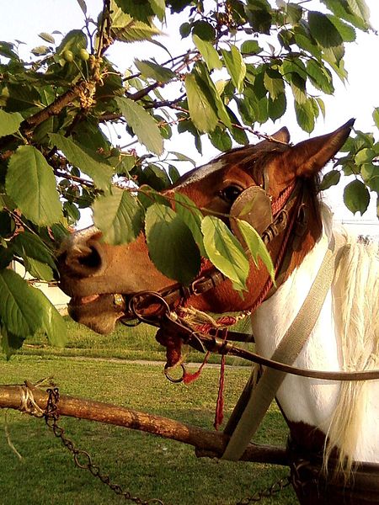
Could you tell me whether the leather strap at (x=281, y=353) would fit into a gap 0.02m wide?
no
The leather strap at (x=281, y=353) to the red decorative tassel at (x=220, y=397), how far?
0.2m
